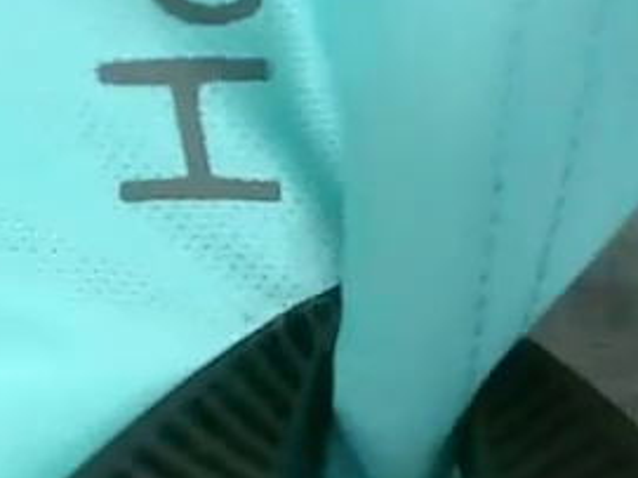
is the spot at pixel column 64, row 239 closer than 10 cm to the camera
Write 1 for yes and 0 for no.
Answer: 0
The spot at pixel column 45, row 243 and the spot at pixel column 297, row 453: which of them is farther from the lens? Tell me briefly.
Answer: The spot at pixel column 45, row 243.
In this picture, how far from the camera is the spot at pixel column 52, row 104 in cm? Tell me briefly.
Answer: The depth is 13.7 cm.
I want to know how far the spot at pixel column 175, row 274 is from the camera. Give it in cm. Tell me briefly.
Answer: The spot at pixel column 175, row 274 sits about 14.0 cm away.
Need depth of the spot at pixel column 295, row 85 from the camera. Give it in cm. Tell me briefly.
Answer: I'd estimate 12.9 cm.
Tell me the distance from the viewpoint to the spot at pixel column 314, row 154. Give it in cm. Tell me briefly.
Answer: Estimated at 13.1 cm.
How far is it from the spot at pixel column 52, row 104 over to the spot at pixel column 295, row 85 in cm? Tell me briefly.
Answer: I get 3.1 cm.
